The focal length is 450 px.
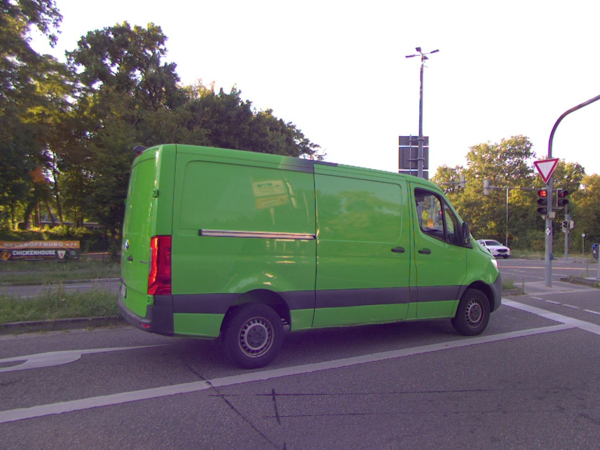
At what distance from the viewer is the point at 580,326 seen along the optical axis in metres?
7.28

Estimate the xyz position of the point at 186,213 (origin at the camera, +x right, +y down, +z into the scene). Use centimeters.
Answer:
(-116, -11, 458)

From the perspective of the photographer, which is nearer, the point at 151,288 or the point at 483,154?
the point at 151,288

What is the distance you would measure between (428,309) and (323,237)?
204 cm

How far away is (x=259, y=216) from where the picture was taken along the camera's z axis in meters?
4.97

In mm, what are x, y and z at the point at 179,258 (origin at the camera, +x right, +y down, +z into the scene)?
(-1209, 322, 4510)

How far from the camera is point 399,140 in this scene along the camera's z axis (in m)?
32.8

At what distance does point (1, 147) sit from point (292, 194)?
20268mm

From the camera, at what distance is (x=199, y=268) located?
4605 millimetres

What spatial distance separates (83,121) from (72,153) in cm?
657

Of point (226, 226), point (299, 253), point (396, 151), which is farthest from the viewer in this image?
point (396, 151)

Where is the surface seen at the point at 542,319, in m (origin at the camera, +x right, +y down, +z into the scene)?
(4.25, 1.60, 7.80)

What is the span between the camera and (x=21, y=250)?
2174 centimetres

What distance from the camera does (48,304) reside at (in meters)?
7.11

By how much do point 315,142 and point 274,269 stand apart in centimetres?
6351

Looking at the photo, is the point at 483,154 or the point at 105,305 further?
the point at 483,154

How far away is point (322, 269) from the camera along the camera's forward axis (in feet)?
17.5

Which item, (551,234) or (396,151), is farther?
(551,234)

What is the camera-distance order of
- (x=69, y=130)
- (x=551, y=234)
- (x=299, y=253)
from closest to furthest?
1. (x=299, y=253)
2. (x=69, y=130)
3. (x=551, y=234)

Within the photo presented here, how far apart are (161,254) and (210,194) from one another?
0.78m

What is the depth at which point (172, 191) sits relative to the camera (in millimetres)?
4518

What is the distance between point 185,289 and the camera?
14.9ft

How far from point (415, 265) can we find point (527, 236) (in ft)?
224
